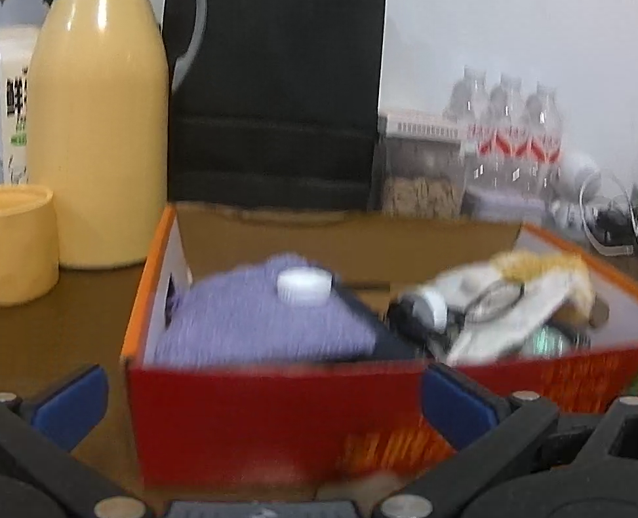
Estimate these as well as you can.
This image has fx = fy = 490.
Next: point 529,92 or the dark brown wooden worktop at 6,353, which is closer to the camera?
the dark brown wooden worktop at 6,353
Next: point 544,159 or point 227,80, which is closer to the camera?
point 227,80
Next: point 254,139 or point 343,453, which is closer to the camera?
point 343,453
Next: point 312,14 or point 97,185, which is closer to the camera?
point 97,185
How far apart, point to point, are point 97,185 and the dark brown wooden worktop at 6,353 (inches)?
6.9 inches
